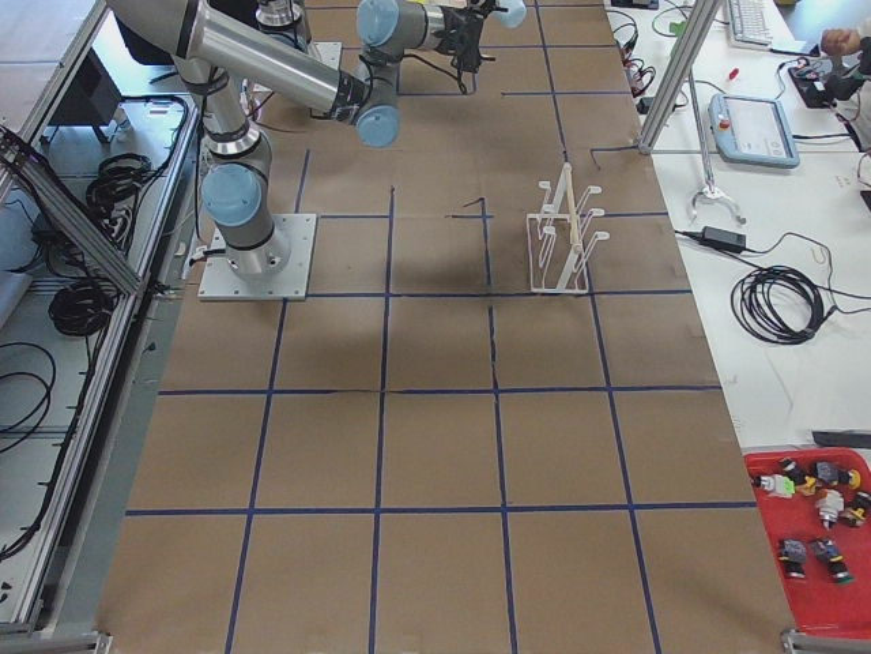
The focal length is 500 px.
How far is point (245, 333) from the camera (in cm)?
113.4
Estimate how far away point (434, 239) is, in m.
1.261
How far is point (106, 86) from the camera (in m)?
2.256
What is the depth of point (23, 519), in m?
1.562
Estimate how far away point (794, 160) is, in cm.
145.1
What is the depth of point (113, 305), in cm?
193.0
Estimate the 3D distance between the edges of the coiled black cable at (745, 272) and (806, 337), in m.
0.206
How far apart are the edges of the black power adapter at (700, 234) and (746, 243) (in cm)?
11.7
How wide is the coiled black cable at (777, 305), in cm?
23.8
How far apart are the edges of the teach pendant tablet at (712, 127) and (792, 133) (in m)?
0.239
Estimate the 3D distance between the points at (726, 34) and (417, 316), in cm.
162.3
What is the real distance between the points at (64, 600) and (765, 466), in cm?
202.2
